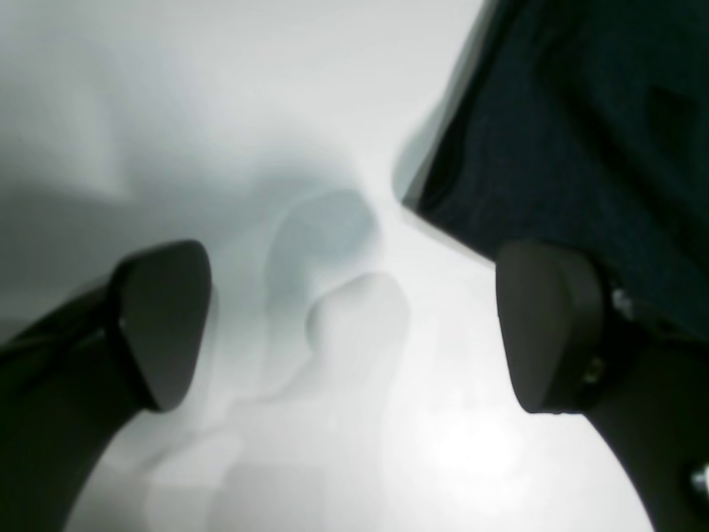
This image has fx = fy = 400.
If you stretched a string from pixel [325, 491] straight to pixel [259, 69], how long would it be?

15.5 cm

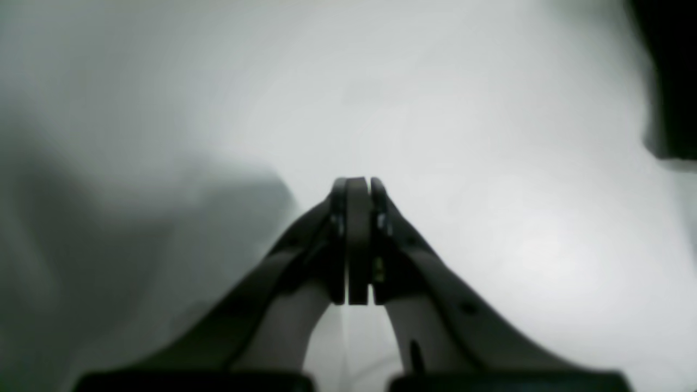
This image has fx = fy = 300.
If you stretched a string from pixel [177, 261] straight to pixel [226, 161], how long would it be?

6.1 cm

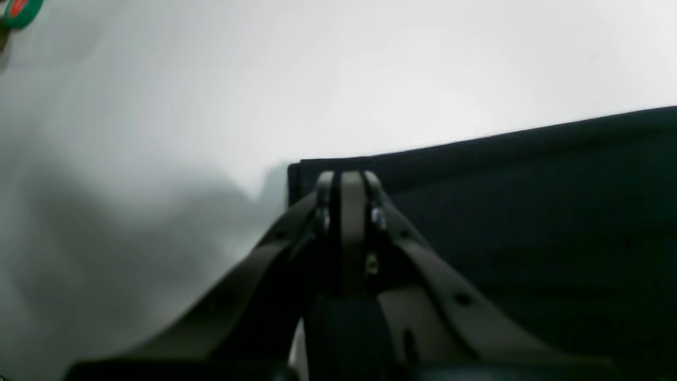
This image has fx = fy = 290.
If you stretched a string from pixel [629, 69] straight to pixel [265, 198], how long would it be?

26.5 cm

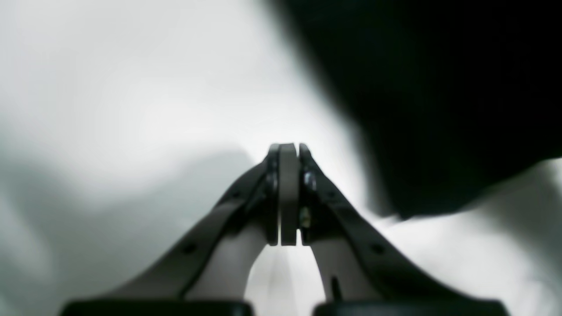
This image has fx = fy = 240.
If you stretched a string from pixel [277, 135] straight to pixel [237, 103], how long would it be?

3.2 cm

